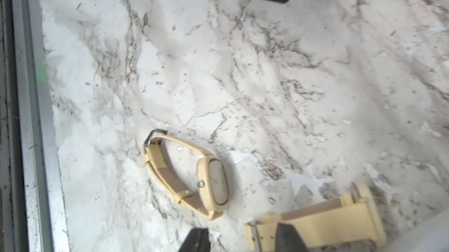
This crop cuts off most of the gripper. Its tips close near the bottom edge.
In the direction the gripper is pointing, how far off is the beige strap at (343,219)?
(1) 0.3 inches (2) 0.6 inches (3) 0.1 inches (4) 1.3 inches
4
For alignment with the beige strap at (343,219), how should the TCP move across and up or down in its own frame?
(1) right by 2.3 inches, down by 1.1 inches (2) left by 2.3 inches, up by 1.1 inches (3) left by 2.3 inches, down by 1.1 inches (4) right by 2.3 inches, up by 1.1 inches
1
